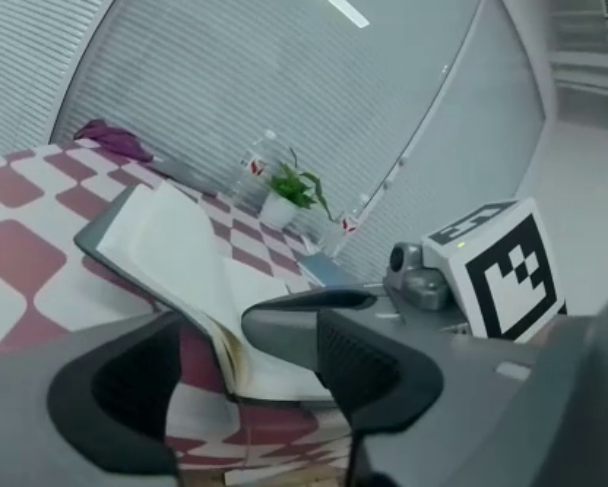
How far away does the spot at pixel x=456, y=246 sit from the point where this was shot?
That's 10.5 cm.

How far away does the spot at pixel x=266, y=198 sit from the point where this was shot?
That's 65.5 cm.

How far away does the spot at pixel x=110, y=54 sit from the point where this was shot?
That's 32.0 cm.

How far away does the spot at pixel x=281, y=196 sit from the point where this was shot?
That's 58.4 cm.

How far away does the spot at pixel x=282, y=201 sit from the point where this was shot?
That's 58.5 cm.

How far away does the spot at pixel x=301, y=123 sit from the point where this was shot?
That's 62.1 cm.

